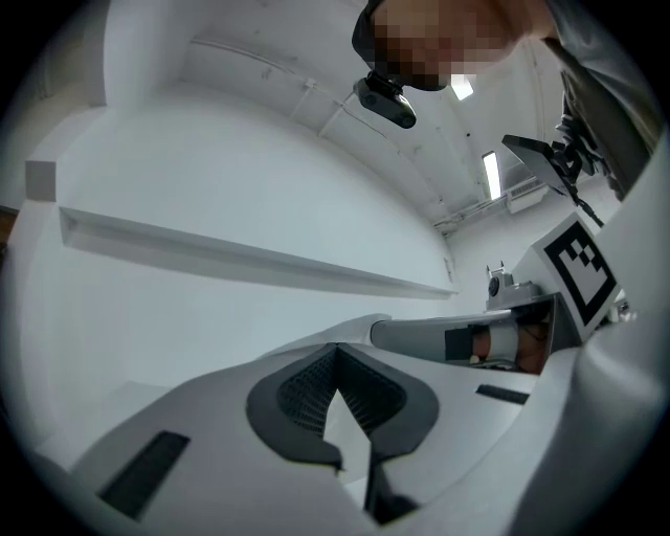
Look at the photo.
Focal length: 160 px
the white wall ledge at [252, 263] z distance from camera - 0.9 m
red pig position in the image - red pig not found
